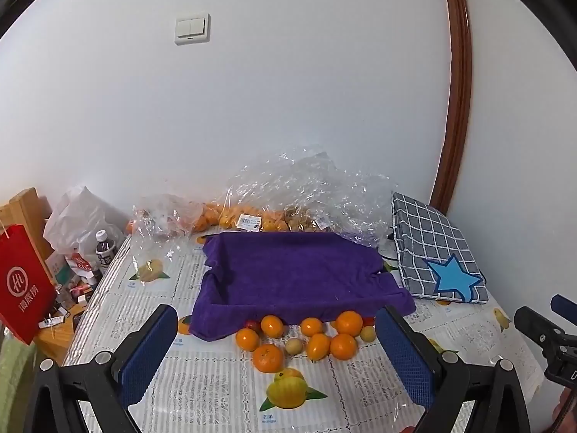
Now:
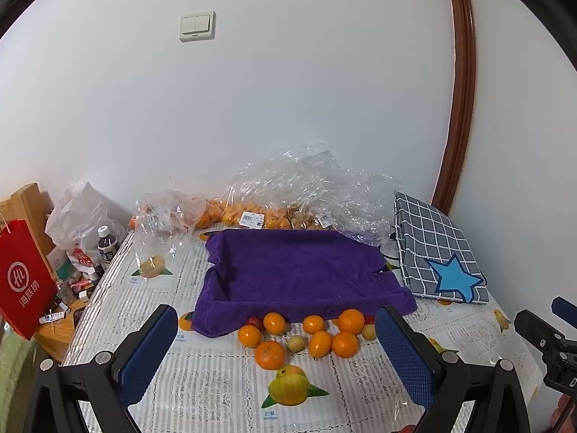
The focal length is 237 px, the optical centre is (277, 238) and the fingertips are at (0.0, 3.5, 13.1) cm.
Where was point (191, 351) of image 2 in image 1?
[189, 355]
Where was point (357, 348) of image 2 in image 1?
[355, 350]
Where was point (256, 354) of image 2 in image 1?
[254, 357]
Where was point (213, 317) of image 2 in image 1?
[211, 320]
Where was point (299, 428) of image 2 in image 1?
[297, 431]
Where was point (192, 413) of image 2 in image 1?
[190, 417]
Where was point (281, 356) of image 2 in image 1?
[278, 359]
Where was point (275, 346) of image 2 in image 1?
[273, 349]
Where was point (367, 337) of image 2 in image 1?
[365, 339]
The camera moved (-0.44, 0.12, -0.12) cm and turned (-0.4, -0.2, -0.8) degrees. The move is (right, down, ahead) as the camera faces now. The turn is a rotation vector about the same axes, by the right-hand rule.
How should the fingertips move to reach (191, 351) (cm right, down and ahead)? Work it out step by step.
Same point in image 1: (189, 355)
Lens distortion: too large to triangulate
Depth ≈ 29.8 cm
Right of the camera ≈ -12.4 cm
Down from the camera ≈ 16.3 cm
From the fingertips = (right, down, depth) − fingertips = (-12.4, 16.3, 29.8) − (0.0, 3.5, 13.1) = (-12.4, 12.8, 16.7) cm
Between the fingers? no
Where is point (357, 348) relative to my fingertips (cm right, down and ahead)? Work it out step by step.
Same point in image 1: (355, 350)
Lens distortion: too large to triangulate
Depth ≈ 29.8 cm
Right of the camera ≈ 11.4 cm
Down from the camera ≈ 15.6 cm
From the fingertips = (right, down, depth) − fingertips = (11.4, 15.6, 29.8) − (0.0, 3.5, 13.1) = (11.4, 12.1, 16.7) cm
Between the fingers? no
